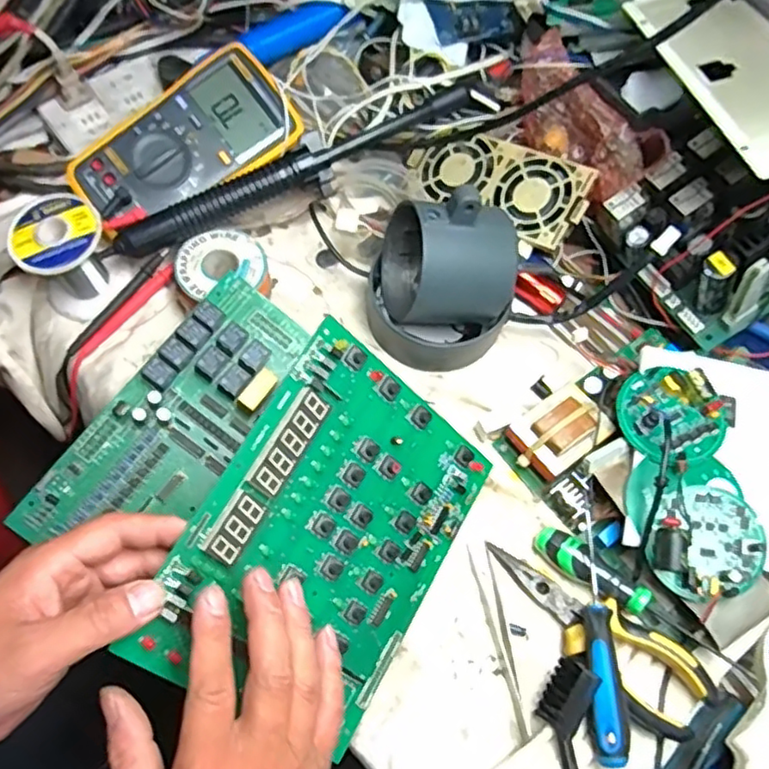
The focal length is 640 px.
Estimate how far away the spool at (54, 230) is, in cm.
44.8
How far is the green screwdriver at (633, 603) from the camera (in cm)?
42.0
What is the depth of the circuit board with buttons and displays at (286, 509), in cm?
37.9
